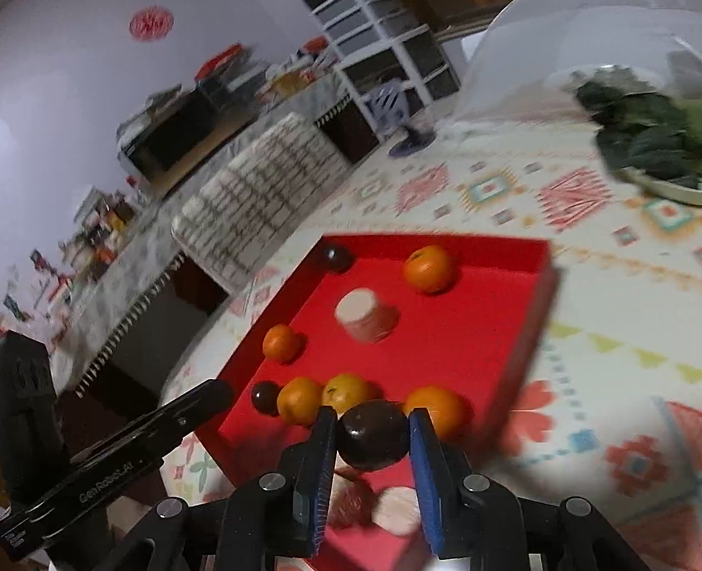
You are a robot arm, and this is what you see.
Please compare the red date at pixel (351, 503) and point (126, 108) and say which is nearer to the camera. the red date at pixel (351, 503)
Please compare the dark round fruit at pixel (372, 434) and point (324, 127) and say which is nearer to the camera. the dark round fruit at pixel (372, 434)
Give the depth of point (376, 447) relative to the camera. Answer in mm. approximately 103 mm
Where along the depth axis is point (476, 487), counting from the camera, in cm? approximately 6.9 cm
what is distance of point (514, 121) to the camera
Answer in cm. approximately 38.3 cm
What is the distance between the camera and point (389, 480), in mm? approximately 174 mm
